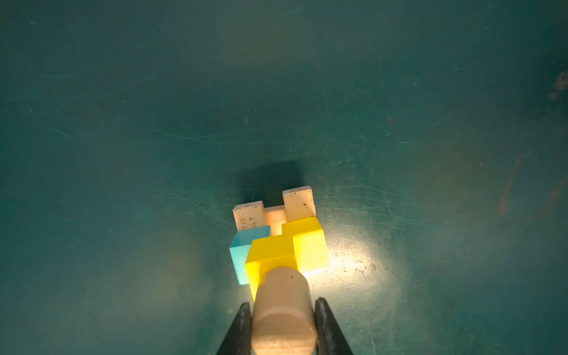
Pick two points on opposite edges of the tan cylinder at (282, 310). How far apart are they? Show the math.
Real size ~ 2.6 cm
Edge pixels: (253, 310), (313, 310)
Size in the image = 313 - 253 = 60 px
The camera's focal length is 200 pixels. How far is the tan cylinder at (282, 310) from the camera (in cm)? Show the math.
Distance from the camera = focal length * real size / size in the image = 200 * 2.6 / 60 = 8.7 cm
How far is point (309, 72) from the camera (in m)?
0.172
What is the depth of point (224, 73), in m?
0.172
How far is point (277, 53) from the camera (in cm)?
16.9
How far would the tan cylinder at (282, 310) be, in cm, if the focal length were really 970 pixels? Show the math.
Distance from the camera = focal length * real size / size in the image = 970 * 2.6 / 60 = 42.0 cm
